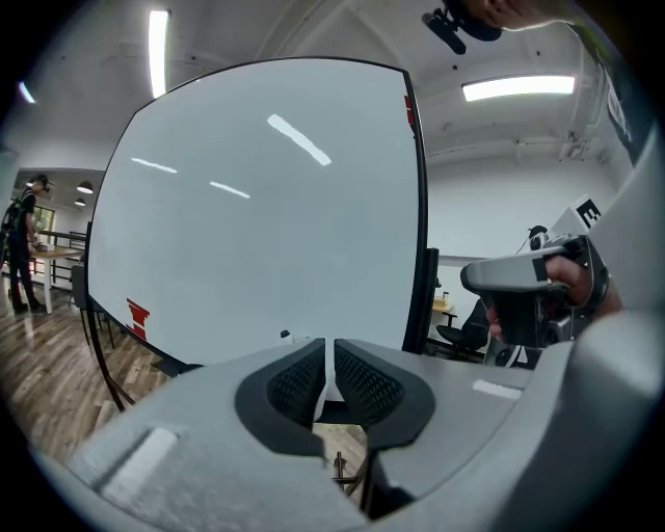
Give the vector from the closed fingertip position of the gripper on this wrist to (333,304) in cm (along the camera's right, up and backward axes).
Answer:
(-0.6, -1.5, -14.3)

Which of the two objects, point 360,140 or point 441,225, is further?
point 441,225

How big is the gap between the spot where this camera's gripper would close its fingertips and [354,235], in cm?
17.9

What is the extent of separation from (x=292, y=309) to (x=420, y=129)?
1.531 ft

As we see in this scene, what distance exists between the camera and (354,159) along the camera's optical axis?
257 mm

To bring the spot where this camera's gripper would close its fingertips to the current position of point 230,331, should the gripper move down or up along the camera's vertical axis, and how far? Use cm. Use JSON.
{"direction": "down", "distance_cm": 7.4}

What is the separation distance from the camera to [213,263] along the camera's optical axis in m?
0.248

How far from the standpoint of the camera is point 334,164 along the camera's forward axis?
256mm

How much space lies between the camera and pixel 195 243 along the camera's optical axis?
0.247m

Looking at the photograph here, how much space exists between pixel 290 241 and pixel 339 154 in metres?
0.187

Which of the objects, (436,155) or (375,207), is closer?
(375,207)

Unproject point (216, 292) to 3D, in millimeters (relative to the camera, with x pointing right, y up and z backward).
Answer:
(-210, -53, -247)

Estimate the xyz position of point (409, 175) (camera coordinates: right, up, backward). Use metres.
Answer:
(0.151, 0.171, -0.260)

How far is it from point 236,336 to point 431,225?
313.1cm

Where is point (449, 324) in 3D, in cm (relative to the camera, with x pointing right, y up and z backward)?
(174.1, -90.7, -190.6)

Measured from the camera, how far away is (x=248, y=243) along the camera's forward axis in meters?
0.250

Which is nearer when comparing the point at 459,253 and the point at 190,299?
the point at 190,299

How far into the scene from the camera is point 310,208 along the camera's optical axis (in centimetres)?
25.4

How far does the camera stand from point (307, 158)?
0.835ft

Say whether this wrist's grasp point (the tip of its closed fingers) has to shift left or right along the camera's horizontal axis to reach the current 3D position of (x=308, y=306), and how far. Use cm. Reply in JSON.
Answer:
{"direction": "left", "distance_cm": 4.7}

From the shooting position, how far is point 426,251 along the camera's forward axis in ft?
0.837

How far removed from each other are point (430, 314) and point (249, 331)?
0.324 metres

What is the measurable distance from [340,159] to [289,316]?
0.294 meters

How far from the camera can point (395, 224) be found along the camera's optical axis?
0.258 m

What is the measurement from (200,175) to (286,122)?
214mm
